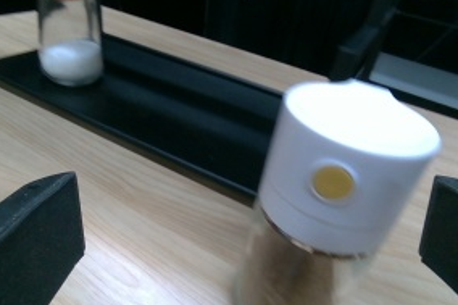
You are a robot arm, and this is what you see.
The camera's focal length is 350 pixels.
Of the jar at column 70, row 57 and the pale lid at column 355, row 146, nearest the camera position is the pale lid.
From the image, the width of the pale lid at column 355, row 146 is estimated at 0.054 m.
